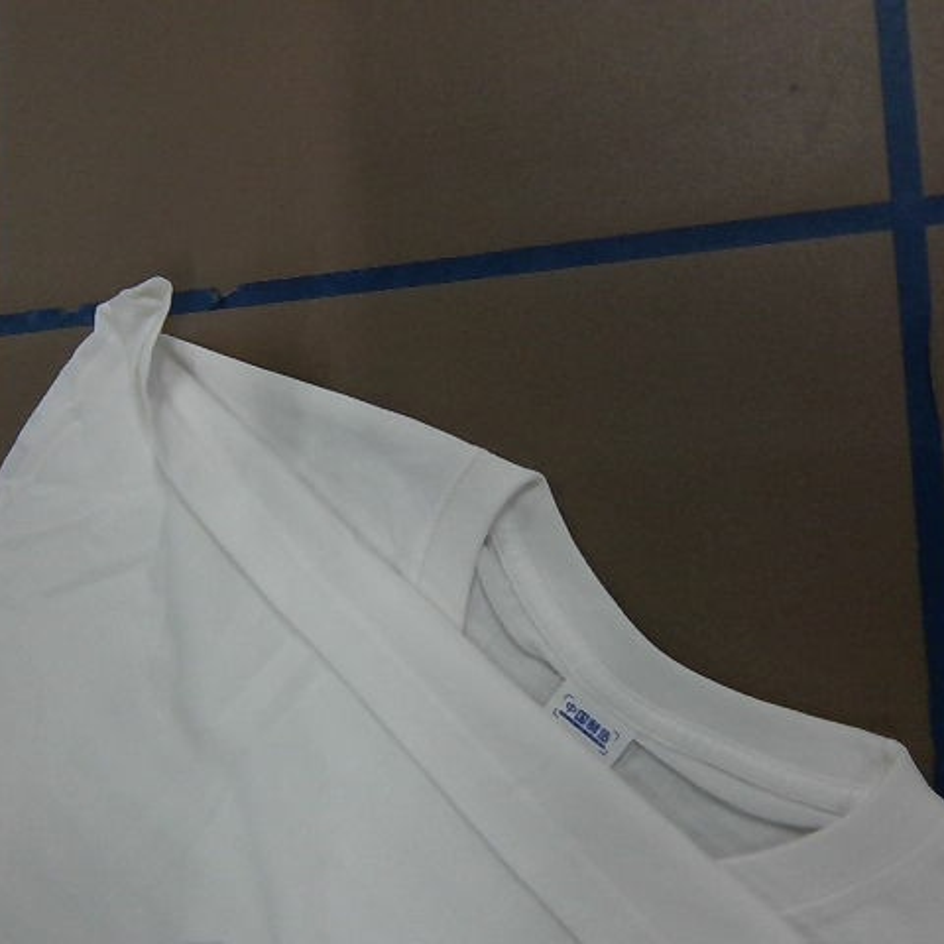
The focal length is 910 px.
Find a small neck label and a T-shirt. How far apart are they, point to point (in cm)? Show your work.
Small neck label: at (571, 707), depth ≈ 32.2 cm
T-shirt: at (264, 663), depth ≈ 35.4 cm
Difference across the image ≈ 11.5 cm
Depth difference = 35.4 - 32.2 = 3.2 cm
Total distance = sqrt(difference across the image^2 + depth difference^2) = sqrt(11.5^2 + 3.2^2) = 11.9 cm
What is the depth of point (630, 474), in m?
0.330
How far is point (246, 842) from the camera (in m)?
0.350
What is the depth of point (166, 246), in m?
0.395
